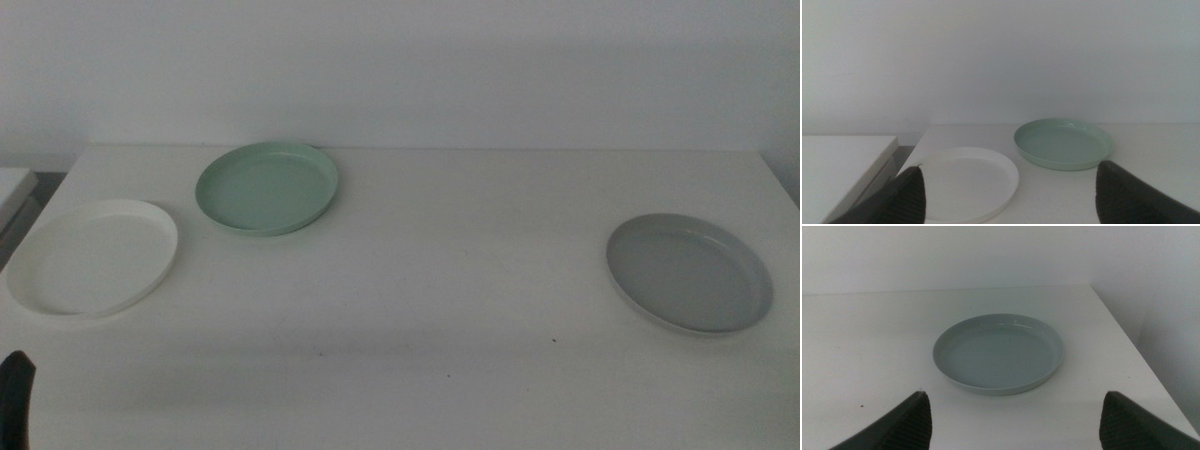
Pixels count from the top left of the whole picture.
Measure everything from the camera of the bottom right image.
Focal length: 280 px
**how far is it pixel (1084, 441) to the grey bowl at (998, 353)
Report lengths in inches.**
6.7 in

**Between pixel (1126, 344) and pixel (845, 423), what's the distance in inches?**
15.3 in

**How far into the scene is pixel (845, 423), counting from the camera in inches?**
12.3 in

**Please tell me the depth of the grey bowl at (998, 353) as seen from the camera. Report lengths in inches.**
16.0 in

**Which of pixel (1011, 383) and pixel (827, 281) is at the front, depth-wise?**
pixel (1011, 383)

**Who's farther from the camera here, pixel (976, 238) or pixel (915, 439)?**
pixel (976, 238)

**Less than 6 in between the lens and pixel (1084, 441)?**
no

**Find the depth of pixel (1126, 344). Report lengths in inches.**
16.8 in

